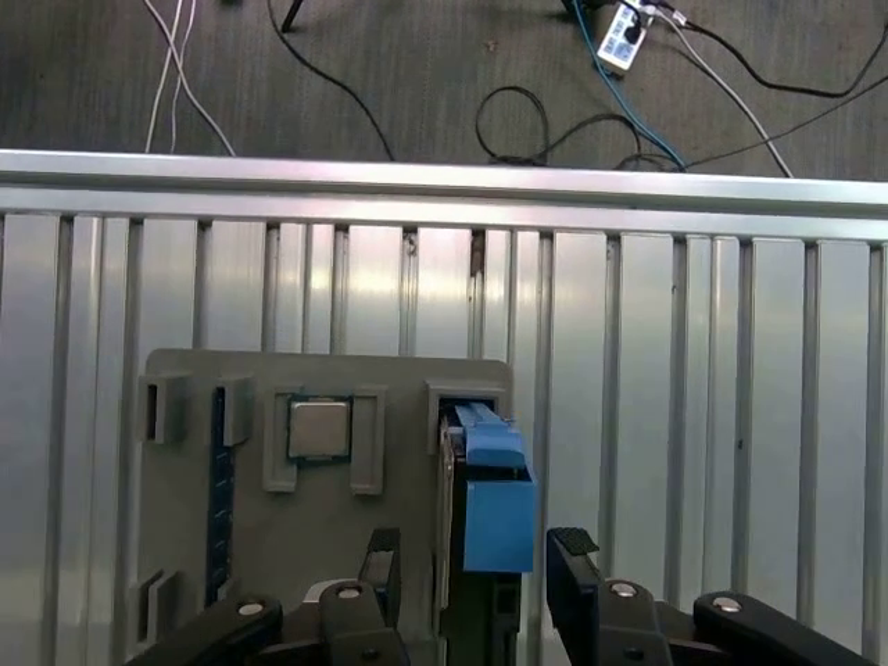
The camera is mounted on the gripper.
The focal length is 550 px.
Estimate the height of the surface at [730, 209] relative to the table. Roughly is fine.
Its height is 0.00 meters.

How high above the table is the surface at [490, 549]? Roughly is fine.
It's 0.16 meters up.

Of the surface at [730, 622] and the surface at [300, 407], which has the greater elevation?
It's the surface at [730, 622].

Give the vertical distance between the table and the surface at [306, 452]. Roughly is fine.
Its height is 0.02 meters.

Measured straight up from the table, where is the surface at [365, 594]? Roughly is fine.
Its height is 0.21 meters.

